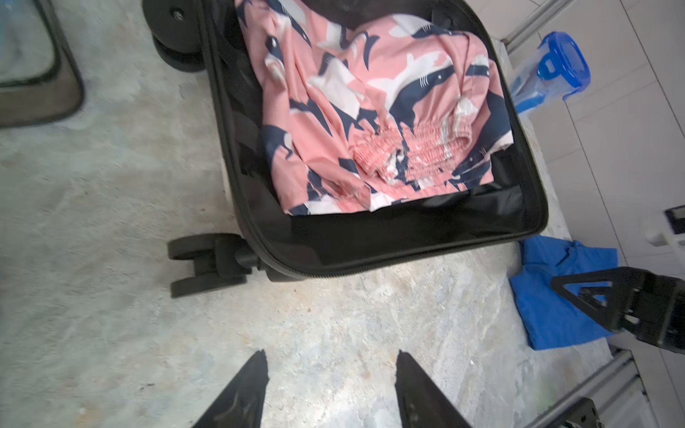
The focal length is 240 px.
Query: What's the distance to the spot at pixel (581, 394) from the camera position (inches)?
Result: 16.0 in
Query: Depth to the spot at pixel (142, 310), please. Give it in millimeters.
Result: 202 mm
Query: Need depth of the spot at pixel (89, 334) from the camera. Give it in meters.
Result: 0.185 m
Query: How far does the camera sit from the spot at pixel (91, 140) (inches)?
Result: 8.5 in
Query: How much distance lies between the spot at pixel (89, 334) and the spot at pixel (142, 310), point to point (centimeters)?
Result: 3.5 cm
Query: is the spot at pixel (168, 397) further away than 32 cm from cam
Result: no
